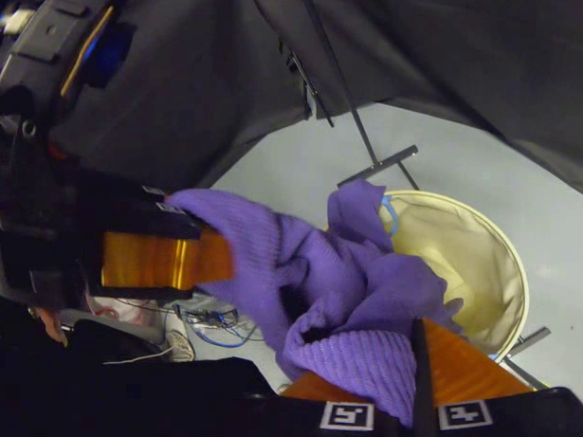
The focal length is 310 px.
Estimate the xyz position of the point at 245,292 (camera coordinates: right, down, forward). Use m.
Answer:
(-0.030, 0.050, 0.180)

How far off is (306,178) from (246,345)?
2.208 ft

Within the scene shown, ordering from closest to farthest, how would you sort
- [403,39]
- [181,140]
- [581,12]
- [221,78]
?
1. [581,12]
2. [403,39]
3. [221,78]
4. [181,140]

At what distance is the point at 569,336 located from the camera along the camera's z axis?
44.7 centimetres

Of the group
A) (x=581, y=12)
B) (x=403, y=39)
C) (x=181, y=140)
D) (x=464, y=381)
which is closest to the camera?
(x=464, y=381)

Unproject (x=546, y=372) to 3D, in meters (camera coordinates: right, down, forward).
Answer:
(0.552, 0.469, 0.453)

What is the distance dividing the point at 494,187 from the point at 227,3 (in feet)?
3.505

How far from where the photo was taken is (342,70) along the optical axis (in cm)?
90.1

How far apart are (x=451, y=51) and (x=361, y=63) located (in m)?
0.336

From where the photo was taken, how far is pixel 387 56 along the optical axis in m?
0.739

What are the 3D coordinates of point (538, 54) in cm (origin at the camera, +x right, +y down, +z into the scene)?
(48.6, -39.6, 38.3)

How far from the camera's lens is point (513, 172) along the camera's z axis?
640 millimetres

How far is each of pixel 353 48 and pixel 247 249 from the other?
2.933 ft

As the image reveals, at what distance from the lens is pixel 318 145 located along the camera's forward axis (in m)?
1.091

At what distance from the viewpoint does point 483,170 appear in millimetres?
694

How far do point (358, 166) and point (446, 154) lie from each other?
292 millimetres

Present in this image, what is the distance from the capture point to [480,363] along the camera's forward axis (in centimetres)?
8.3

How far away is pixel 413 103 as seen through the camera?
846 mm

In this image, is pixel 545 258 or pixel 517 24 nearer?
pixel 517 24

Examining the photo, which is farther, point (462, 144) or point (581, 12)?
point (462, 144)

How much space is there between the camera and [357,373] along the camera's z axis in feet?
0.297

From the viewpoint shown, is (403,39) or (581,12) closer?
(581,12)

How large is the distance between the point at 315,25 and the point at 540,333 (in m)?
0.940
